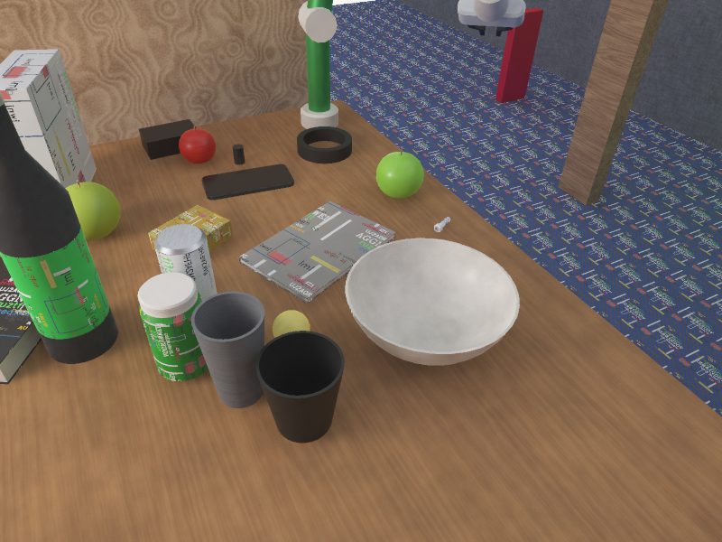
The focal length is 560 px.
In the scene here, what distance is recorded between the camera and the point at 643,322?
80.96 inches

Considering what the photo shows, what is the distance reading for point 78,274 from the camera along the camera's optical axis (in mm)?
566

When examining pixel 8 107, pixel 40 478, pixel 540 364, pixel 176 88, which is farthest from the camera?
pixel 176 88

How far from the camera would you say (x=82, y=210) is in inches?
29.32

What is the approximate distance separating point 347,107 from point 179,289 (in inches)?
28.92

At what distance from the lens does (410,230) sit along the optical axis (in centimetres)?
83.3

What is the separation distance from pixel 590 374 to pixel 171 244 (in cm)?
47.8

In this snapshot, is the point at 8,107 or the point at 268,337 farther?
the point at 8,107

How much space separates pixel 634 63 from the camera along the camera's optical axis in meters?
2.237

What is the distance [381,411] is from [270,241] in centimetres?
31.7

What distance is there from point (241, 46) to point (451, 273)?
736 mm

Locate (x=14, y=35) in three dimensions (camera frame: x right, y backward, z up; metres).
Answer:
(-0.595, -0.960, 0.404)

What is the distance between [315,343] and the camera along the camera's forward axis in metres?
0.551

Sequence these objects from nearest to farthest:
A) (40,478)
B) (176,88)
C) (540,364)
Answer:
(40,478) < (540,364) < (176,88)

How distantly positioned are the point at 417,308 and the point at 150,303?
317 mm

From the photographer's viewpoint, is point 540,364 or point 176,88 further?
point 176,88

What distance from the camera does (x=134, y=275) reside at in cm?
73.9

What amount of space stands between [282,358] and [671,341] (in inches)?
73.21

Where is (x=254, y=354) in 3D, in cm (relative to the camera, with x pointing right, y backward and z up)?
(-10.2, -53.5, -8.0)

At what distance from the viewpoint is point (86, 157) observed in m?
0.905

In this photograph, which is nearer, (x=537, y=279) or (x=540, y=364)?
(x=540, y=364)

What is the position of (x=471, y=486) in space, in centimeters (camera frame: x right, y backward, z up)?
(10.3, -51.9, -20.0)

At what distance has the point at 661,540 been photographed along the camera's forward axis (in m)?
0.484
